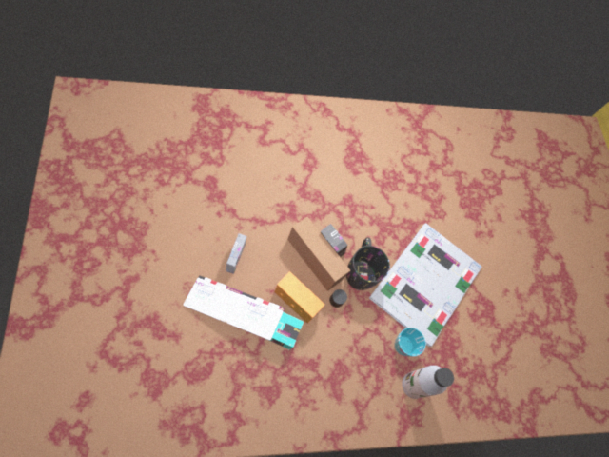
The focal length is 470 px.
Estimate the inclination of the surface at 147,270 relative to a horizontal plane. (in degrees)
0 degrees
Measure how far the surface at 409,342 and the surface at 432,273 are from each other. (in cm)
16cm
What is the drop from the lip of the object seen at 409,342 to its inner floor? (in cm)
4cm
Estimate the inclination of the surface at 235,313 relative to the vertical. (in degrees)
78 degrees
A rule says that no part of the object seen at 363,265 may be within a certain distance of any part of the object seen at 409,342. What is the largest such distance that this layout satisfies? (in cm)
10cm
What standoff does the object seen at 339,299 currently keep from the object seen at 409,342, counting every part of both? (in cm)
12cm
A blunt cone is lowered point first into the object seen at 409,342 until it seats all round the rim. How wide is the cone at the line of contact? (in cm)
5cm
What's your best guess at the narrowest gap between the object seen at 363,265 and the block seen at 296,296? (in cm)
8cm
